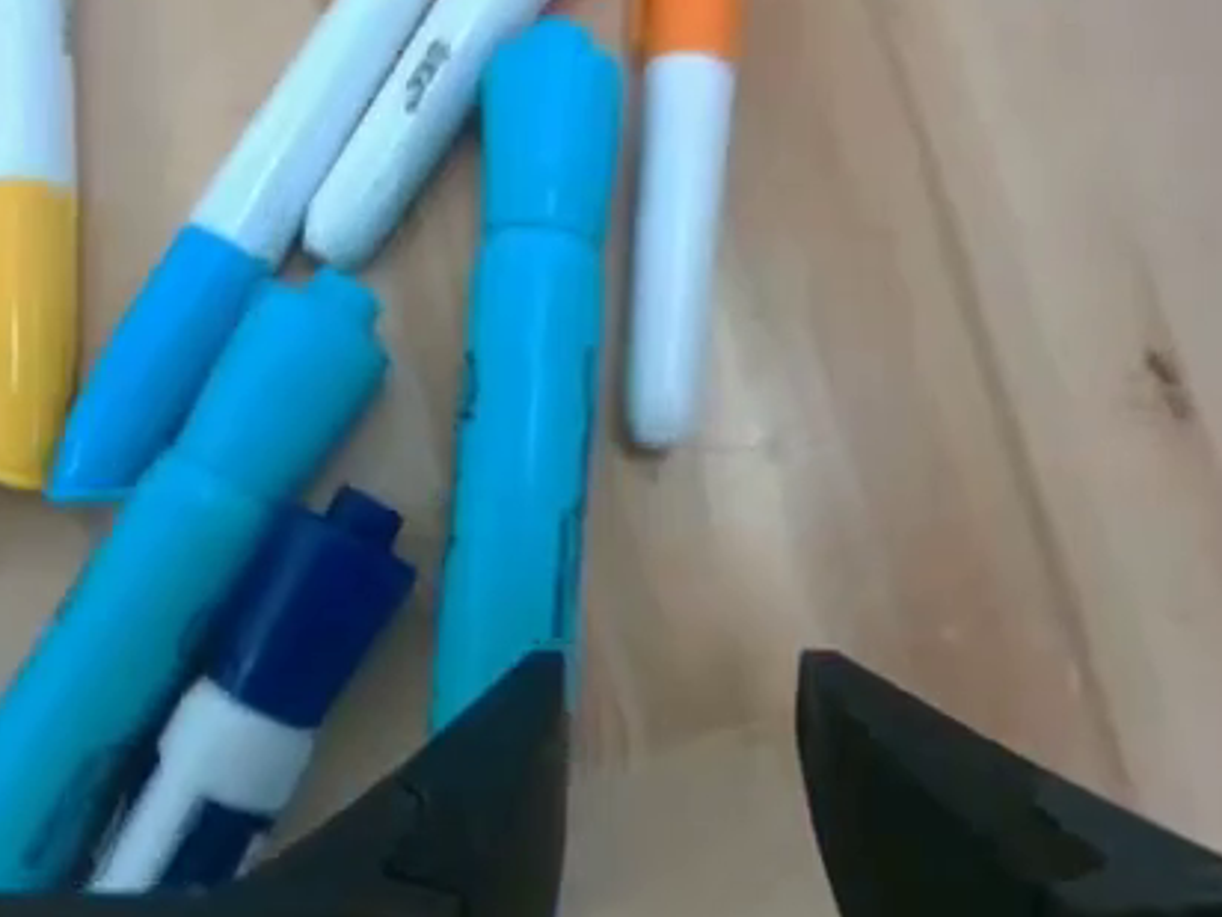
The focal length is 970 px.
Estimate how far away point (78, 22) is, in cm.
13.4
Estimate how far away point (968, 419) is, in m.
0.14
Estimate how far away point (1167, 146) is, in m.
0.14
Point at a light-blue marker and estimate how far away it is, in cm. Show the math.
Position in the image: (550, 84)
Edge pixels: (468, 371), (595, 382)
Span in the image = √((595 − 468)² + (382 − 371)²) = 127 px
Real span ≈ 1.6 cm
Depth = focal length × real span / span in the image = 970 × 1.6 / 127 = 12.2 cm
